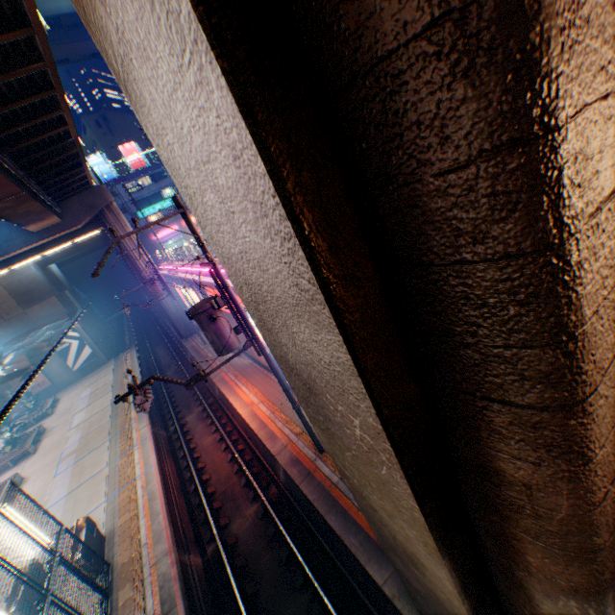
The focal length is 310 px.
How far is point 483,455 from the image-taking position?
1886 mm

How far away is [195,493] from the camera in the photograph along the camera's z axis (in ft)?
46.7

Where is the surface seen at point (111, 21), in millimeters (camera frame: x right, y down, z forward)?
(-1082, -1582, 1702)

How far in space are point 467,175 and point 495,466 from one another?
1.72m

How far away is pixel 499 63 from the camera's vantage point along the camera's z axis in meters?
0.91

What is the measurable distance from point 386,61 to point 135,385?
8820 millimetres

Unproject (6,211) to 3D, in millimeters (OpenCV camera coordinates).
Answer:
(-16073, -5101, 16406)

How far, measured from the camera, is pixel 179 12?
1.17 m

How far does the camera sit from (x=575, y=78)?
3.22 ft

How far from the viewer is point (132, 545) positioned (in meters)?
11.6

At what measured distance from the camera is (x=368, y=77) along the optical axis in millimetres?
1140

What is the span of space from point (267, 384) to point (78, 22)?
41988 millimetres

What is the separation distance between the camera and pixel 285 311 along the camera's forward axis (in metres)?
2.09

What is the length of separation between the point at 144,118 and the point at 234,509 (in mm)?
14249

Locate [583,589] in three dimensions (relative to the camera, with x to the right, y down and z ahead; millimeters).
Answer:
(1806, 1843, 2010)

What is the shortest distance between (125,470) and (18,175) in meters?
15.1

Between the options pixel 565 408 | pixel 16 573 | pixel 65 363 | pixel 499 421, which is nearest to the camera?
pixel 565 408

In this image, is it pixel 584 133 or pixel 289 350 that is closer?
pixel 584 133

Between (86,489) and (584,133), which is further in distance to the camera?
(86,489)

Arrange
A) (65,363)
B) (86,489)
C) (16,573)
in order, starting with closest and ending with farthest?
(16,573), (86,489), (65,363)

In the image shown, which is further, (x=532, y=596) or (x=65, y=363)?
(x=65, y=363)

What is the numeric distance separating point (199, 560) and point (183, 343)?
23.9 m

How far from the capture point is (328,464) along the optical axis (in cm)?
1104
